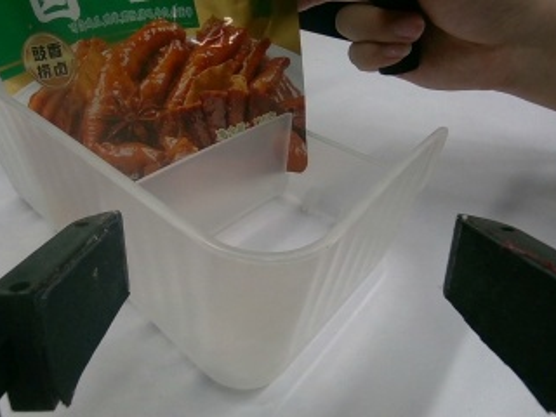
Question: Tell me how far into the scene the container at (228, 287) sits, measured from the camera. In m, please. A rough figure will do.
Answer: 0.11m

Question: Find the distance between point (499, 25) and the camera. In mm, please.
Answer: 195mm

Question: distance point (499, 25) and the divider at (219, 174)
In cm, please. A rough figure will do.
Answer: 16cm

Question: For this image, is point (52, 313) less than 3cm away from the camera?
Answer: No

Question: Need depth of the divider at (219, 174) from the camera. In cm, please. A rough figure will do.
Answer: 20cm

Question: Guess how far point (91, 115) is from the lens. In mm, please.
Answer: 198mm

